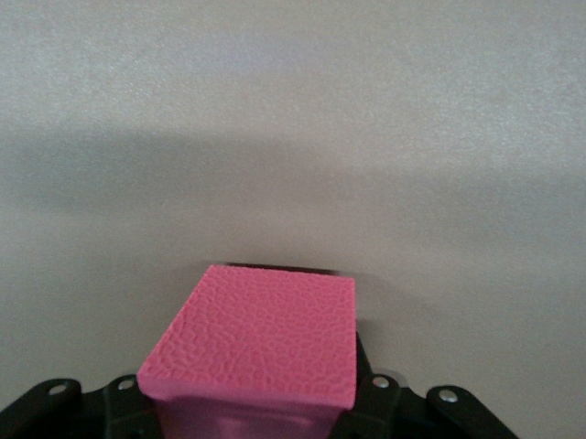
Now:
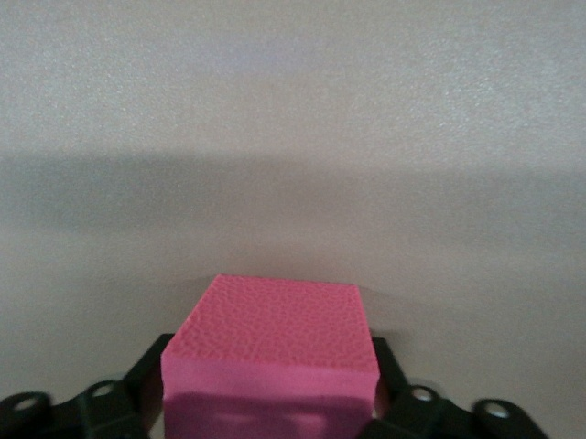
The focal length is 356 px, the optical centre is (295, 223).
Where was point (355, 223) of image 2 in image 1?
[414, 294]
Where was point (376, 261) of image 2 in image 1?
[429, 327]
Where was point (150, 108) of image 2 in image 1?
[231, 178]
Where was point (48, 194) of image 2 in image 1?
[125, 248]
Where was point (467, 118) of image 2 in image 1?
[527, 208]
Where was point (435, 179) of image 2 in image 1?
[492, 260]
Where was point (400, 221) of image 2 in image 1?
[455, 294]
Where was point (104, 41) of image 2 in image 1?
[194, 116]
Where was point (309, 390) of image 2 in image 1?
out of view
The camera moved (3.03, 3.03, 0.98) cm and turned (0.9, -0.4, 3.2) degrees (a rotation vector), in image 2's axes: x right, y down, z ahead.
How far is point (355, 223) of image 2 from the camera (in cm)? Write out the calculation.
Match in image 1: (414, 294)
Lens distortion: small
Corrected for the turn = (414, 294) rotated by (-0.9, 0.4, -3.2) degrees = (421, 293)
Disparity in y = 293 - 223 = 70 px
Pixels from centre = 293 - 223 = 70 px
Depth = (focal length × move down - pixels from centre × move ahead) / disparity = (356 × 3.03 - 70 × 0.98) / 70 = (1078.68 - 68.6) / 70 = 1010.08 / 70 = 14.4 cm
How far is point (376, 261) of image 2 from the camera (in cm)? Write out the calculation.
Match in image 1: (429, 327)
Lens distortion: small
Corrected for the turn = (429, 327) rotated by (-0.9, 0.4, -3.2) degrees = (438, 326)
Disparity in y = 326 - 261 = 65 px
Pixels from centre = 326 - 223 = 103 px
Depth = (focal length × move down - pixels from centre × move ahead) / disparity = (356 × 3.03 - 103 × 0.98) / 65 = (1078.68 - 100.94) / 65 = 977.74 / 65 = 15.0 cm
